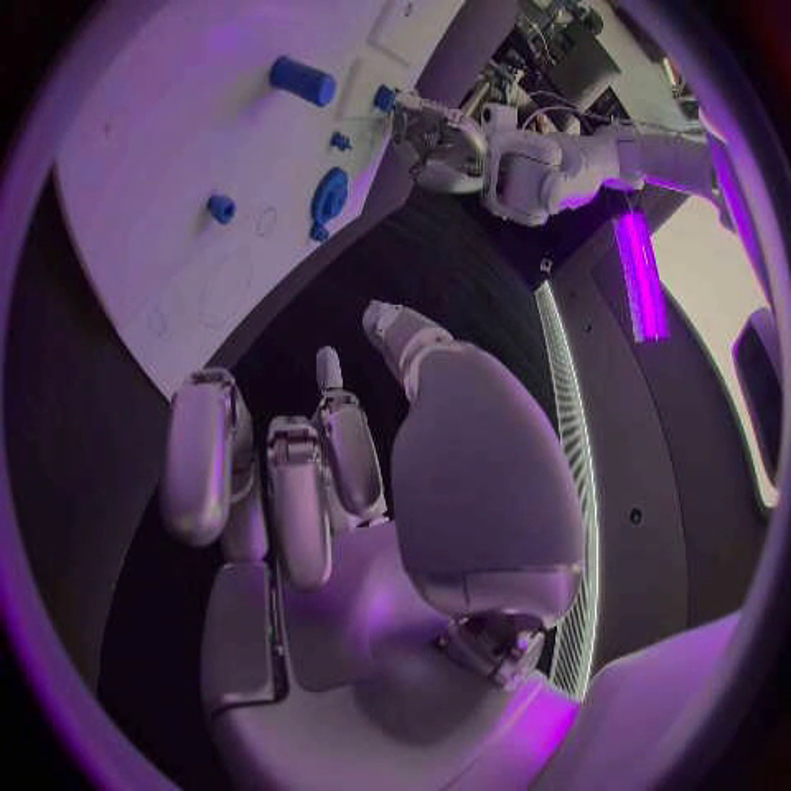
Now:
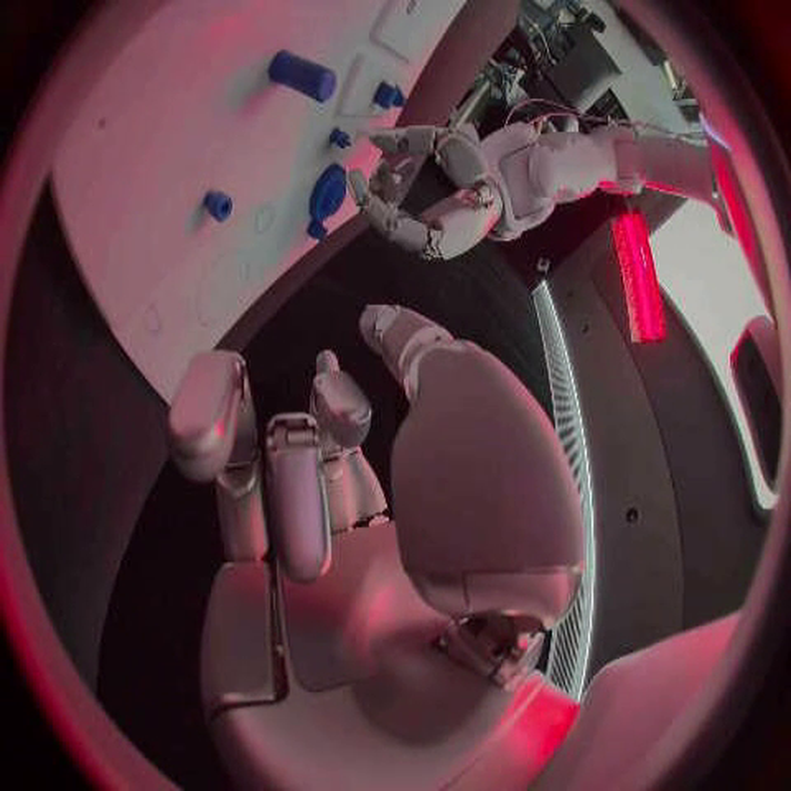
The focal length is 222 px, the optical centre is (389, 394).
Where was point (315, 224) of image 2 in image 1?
[317, 228]
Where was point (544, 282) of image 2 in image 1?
[546, 282]
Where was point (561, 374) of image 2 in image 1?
[564, 375]
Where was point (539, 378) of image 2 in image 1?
[542, 378]
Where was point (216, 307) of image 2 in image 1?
[220, 308]
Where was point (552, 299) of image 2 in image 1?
[555, 299]
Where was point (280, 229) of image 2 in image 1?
[283, 232]
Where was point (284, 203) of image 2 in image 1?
[286, 206]
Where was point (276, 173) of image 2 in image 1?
[277, 177]
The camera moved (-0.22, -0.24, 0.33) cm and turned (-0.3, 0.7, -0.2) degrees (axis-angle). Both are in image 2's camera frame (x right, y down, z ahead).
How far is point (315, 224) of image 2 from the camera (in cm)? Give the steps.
Same point in image 1: (317, 228)
Lens distortion: too large to triangulate
Depth by eye ≈ 24.3 cm
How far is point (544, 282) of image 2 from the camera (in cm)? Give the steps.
Same point in image 1: (546, 282)
Lens distortion: too large to triangulate
Depth by eye ≈ 263.2 cm
